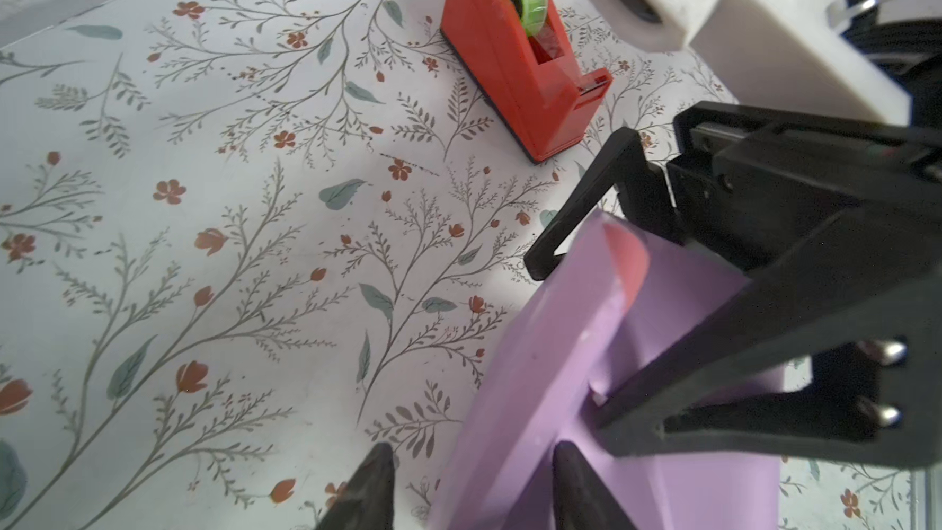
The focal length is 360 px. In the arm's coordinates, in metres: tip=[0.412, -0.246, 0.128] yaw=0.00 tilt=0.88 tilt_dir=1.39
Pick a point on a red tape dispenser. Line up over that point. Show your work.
Red tape dispenser: at (503, 29)
Where the gripper would land: (427, 438)
Offset right in the image: about 0.038 m
Offset up in the image: about 0.262 m
Image right, in the arm's axes = (cos(yaw), sin(yaw)) = (cos(0.00), sin(0.00)) = (1.000, 0.000)
Image up, in the arm's axes = (-sin(yaw), cos(yaw)) = (0.000, 1.000)
Move = offset right * image right + offset up * image up = 0.038 * (1.000, 0.000) + 0.262 * (0.000, 1.000) = (0.038, 0.262) m
New position = tip + move = (0.412, -0.246) + (0.038, 0.262) = (0.450, 0.016) m
Length of the move = sqrt(0.038^2 + 0.262^2) = 0.265 m
Lined up before moving (within 0.02 m)? 0.265 >= 0.02, so no
